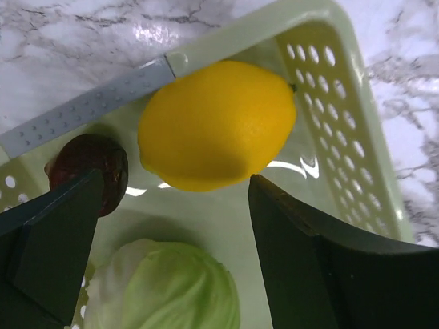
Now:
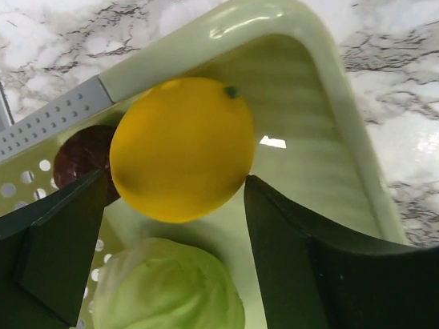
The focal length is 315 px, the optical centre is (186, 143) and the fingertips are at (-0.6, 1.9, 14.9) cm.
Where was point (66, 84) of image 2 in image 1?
[101, 40]
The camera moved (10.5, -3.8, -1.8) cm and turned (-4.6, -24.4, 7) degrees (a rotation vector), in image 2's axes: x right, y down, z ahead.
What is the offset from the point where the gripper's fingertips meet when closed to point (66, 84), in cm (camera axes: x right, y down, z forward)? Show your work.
Same point in image 1: (101, 40)
Lens distortion: small
Without the rotation = (101, 40) rotated by (4.6, 24.4, -7) degrees = (223, 18)
Shift in x = 223 − 66 = 157 px
Pixels from centre = 223 − 186 = 37 px
Depth = (focal length × move right − pixels from centre × move ahead) / shift = (315 × 10.5 − 37 × (-1.8)) / 157 = (3307.5 − (-66.6)) / 157 = 3374.1 / 157 = 21.5 cm
Right of the camera = (x − centre x) × depth / focal length = (66 − 186) × 21.5 / 315 = -8.2 cm
Down from the camera = (y − centre y) × depth / focal length = (84 − 143) × 21.5 / 315 = -4.0 cm
Offset = (right, down, depth) − fingertips = (-8.2, -4.0, 21.5) − (-0.6, 1.9, 14.9) = (-7.6, -5.9, 6.6) cm
Is that point where the fingertips would close? no
